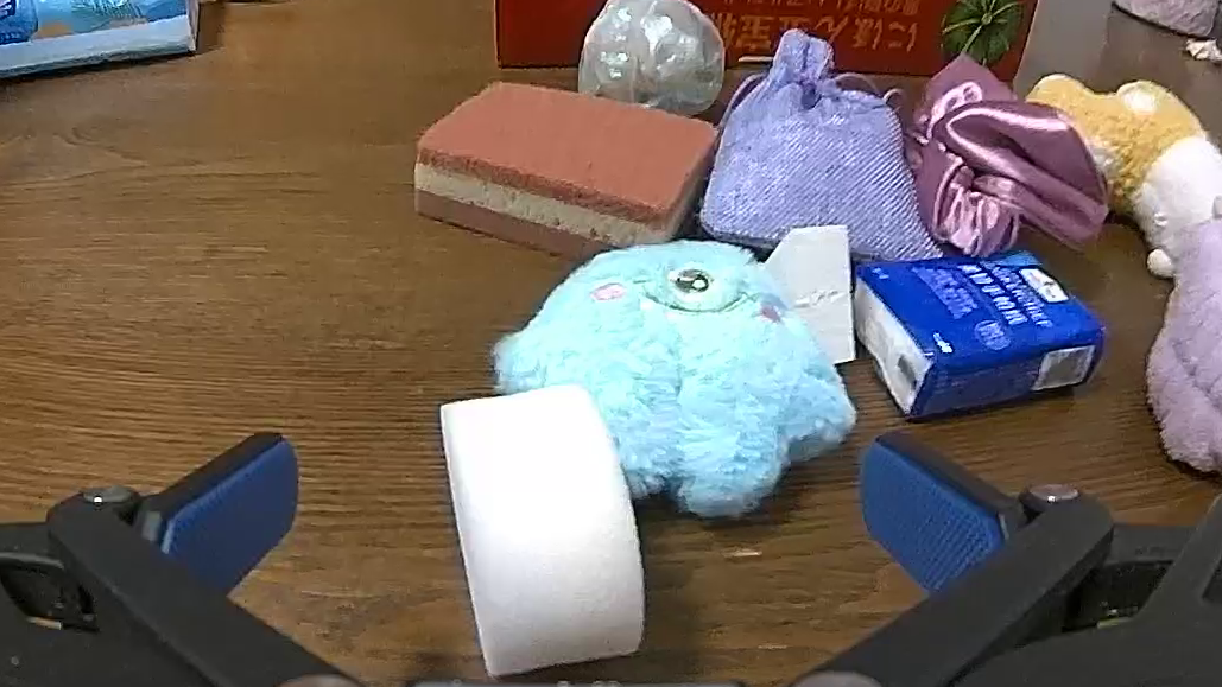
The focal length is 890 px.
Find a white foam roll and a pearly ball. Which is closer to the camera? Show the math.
White foam roll: at (546, 528), depth ≈ 15.0 cm
Pearly ball: at (653, 48), depth ≈ 37.7 cm
Comparison: 15.0 < 37.7
Closer: white foam roll
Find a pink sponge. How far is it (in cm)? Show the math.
Location: (564, 178)
Edges: (418, 142), (695, 200)
Size in the image = √((695 − 418)² + (200 − 142)²) = 283 px
True size ≈ 10.1 cm
Distance = focal length × true size ÷ size in the image = 890 × 10.1 ÷ 283 = 31.8 cm
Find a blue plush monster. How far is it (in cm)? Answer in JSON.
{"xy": [683, 368], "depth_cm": 22.2}
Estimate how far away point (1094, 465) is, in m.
0.234
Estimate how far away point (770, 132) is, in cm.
32.4
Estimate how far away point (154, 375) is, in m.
0.248
